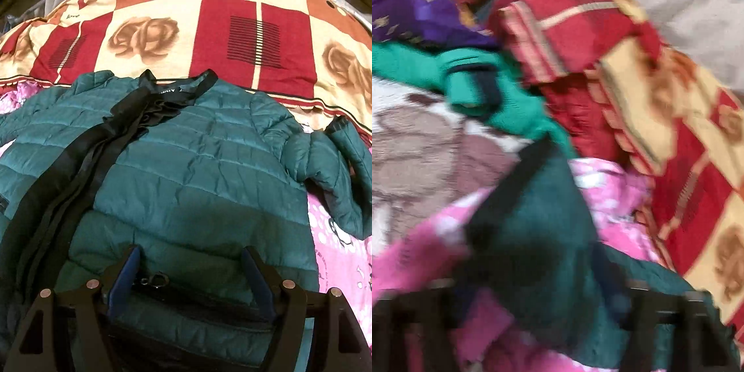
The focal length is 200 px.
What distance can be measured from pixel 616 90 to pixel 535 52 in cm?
10.4

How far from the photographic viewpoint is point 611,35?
178 millimetres

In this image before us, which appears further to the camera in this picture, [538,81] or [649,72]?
[649,72]

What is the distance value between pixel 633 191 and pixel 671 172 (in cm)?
11.5

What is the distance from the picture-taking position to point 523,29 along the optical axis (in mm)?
168

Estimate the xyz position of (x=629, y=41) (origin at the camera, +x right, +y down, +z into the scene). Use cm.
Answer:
(9.7, -18.6, 20.0)

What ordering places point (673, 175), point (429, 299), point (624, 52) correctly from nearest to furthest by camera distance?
point (429, 299) < point (624, 52) < point (673, 175)

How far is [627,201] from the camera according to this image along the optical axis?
0.270 m

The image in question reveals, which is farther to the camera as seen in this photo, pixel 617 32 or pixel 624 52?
pixel 624 52

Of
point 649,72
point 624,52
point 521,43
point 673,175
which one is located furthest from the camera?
point 673,175

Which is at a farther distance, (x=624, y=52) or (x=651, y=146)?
(x=651, y=146)

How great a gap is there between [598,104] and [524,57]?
10.0 cm

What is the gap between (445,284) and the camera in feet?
0.204

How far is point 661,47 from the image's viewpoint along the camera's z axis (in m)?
0.232

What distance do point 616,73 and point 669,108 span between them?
0.335ft

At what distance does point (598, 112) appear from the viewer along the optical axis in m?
0.225

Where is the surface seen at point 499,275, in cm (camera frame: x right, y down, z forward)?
(-2.7, 4.3, 8.6)

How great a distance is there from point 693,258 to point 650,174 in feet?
0.797

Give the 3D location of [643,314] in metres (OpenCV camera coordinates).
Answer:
(0.032, 0.046, 0.058)

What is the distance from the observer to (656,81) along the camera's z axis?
23.9 cm

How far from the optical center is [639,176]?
26.4 cm

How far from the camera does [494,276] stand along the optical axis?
8.4 centimetres

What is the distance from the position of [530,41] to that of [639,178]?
21.9 cm
